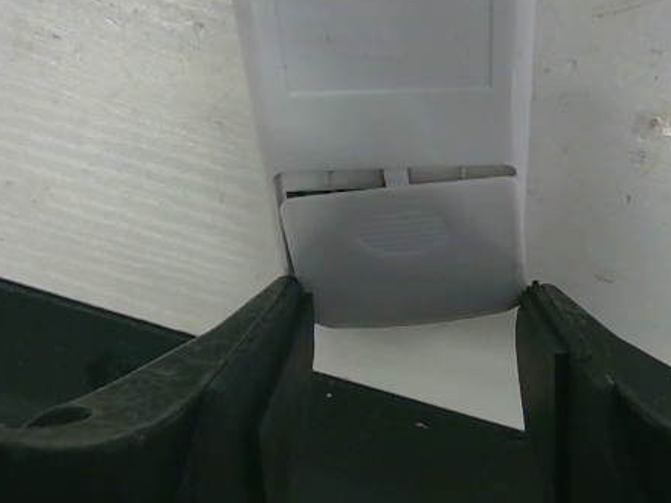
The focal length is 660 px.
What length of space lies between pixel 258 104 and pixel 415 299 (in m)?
0.053

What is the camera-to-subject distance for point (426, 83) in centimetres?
11.9

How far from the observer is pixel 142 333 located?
7.18 inches

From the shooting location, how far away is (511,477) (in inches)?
7.95

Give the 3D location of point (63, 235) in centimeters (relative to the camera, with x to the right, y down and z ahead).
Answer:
(-6.4, -0.4, 16.8)

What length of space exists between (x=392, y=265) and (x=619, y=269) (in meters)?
0.061

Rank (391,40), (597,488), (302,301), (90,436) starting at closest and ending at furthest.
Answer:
1. (90,436)
2. (597,488)
3. (391,40)
4. (302,301)

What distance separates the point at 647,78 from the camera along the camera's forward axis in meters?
0.132

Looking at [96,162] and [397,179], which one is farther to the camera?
[96,162]

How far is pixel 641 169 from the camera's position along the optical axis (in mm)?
143

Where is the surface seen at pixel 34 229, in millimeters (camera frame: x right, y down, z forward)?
(-70, -6, 167)

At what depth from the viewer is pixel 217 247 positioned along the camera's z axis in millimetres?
165

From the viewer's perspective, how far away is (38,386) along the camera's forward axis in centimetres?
19.6

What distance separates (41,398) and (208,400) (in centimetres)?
13.1

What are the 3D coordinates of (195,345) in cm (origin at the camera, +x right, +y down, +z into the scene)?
(-2.1, 1.4, 10.6)

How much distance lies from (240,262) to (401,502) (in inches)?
3.84

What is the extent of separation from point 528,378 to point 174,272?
89 mm

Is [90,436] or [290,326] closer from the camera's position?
[90,436]

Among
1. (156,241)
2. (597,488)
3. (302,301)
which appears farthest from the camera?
(156,241)

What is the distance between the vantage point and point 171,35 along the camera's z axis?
0.452ft

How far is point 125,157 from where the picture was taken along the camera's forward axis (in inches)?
6.07

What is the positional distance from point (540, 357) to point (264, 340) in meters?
0.053

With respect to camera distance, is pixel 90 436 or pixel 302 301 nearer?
pixel 90 436
